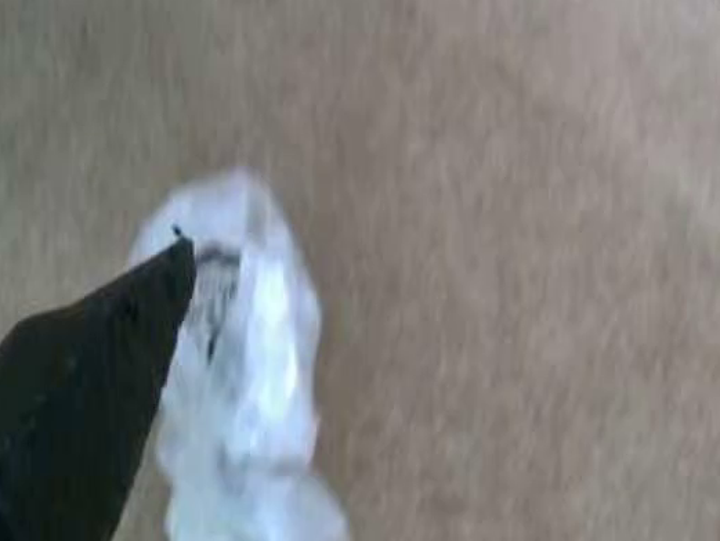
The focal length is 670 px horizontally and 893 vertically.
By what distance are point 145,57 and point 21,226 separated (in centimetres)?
7.0

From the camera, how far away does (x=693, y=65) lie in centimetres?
41.2

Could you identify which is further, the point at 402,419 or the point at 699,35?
the point at 699,35

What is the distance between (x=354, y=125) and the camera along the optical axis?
0.309 meters

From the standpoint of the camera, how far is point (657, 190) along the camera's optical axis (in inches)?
14.41

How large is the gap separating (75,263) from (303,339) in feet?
0.285

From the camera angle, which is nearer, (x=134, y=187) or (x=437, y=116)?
(x=134, y=187)

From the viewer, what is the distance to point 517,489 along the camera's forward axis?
28.7cm

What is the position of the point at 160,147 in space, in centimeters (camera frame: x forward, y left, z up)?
(27.4, 7.9, 3.7)

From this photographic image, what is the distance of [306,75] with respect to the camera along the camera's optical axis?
307 millimetres

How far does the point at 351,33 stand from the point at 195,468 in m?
0.176

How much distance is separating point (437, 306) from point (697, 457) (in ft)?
0.489

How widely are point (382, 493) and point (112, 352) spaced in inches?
7.40

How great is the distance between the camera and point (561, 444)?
30.1 cm

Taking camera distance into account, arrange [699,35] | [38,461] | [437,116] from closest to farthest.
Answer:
1. [38,461]
2. [437,116]
3. [699,35]

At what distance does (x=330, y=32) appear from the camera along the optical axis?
0.319 meters

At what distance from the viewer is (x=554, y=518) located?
0.290 meters

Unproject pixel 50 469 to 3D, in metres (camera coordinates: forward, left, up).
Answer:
(0.080, 0.035, -0.017)

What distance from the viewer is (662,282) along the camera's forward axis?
34.8 cm

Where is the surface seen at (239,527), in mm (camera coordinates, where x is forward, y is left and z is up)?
(206, 36, -58)

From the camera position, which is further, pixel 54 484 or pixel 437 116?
pixel 437 116

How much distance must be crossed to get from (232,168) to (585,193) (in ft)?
0.599

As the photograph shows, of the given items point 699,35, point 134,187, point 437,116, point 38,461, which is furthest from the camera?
point 699,35
